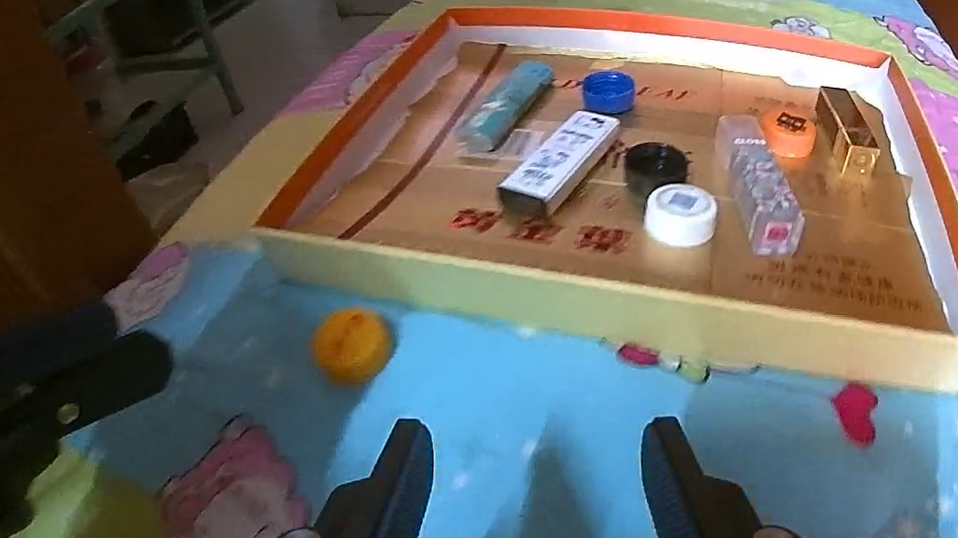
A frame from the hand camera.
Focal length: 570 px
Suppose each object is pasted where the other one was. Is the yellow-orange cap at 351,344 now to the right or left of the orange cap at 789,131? Right.
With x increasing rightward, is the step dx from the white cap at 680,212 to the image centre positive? No.
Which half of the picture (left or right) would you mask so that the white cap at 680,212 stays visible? Left.
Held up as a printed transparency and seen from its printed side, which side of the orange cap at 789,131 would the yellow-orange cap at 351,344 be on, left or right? Left.
